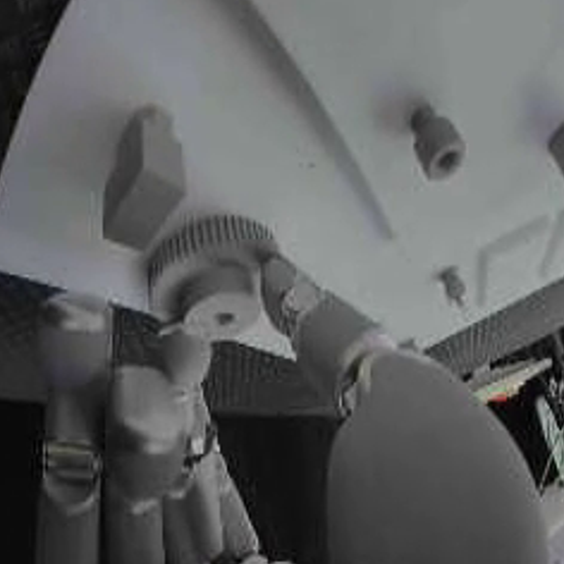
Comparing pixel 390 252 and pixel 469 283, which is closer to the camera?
pixel 390 252

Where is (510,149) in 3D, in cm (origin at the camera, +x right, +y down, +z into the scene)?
(8.6, -4.5, 10.6)

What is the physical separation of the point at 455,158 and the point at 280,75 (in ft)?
0.166

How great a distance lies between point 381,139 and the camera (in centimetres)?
9.4

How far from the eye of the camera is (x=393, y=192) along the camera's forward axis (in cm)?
11.4

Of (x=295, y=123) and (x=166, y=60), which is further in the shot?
(x=295, y=123)

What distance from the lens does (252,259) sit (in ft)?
0.422

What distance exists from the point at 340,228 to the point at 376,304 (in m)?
0.090

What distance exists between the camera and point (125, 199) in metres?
0.069

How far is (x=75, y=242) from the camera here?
105 millimetres

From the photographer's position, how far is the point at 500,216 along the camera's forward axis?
0.162 m

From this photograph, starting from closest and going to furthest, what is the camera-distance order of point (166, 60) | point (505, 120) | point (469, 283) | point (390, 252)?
1. point (166, 60)
2. point (505, 120)
3. point (390, 252)
4. point (469, 283)

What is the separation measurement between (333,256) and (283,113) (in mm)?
77

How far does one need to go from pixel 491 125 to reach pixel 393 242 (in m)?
0.074

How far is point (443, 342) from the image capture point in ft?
1.221

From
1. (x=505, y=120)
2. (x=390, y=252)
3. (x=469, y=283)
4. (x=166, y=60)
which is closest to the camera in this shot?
(x=166, y=60)

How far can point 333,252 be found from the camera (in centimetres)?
15.7

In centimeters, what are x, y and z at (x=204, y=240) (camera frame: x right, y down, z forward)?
(-2.8, -1.3, 11.6)

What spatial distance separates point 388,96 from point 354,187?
0.045 metres

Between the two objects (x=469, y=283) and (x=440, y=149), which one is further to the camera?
(x=469, y=283)

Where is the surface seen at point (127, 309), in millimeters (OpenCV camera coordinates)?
(-76, 8, 149)

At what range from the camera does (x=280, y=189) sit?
0.388ft

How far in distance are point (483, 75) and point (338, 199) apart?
0.065 metres
